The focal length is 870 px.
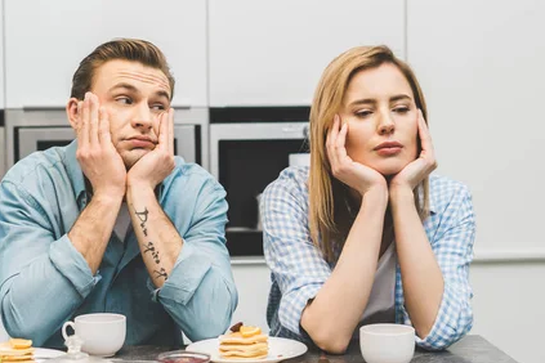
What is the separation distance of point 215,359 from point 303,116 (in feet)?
5.88

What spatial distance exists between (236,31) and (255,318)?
1050 millimetres

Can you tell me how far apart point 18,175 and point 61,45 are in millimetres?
1316

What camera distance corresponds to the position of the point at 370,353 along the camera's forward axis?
1485 mm

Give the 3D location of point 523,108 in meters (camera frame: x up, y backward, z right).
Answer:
(0.27, -3.28, 0.94)

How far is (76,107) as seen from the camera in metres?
2.03

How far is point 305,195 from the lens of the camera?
1.98 meters

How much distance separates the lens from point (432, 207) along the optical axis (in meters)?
1.97

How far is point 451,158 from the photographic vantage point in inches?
128

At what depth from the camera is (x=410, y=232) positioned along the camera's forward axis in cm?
181

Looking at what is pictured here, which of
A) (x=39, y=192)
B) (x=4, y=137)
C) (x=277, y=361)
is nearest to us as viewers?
(x=277, y=361)

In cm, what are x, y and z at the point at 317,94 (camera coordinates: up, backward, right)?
(20, -201, 10)

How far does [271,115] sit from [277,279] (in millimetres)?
1398

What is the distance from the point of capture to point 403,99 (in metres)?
1.94

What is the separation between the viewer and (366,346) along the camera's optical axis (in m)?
1.49

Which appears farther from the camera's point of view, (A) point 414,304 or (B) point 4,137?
(B) point 4,137

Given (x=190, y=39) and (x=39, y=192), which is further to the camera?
(x=190, y=39)

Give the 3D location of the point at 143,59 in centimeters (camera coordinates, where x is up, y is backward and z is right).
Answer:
(28, -199, -30)

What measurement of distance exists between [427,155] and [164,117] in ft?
1.97

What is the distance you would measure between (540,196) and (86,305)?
77.4 inches

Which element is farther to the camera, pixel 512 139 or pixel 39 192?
pixel 512 139

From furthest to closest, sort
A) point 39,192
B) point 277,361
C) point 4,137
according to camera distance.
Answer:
1. point 4,137
2. point 39,192
3. point 277,361

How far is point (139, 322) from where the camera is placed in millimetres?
1962
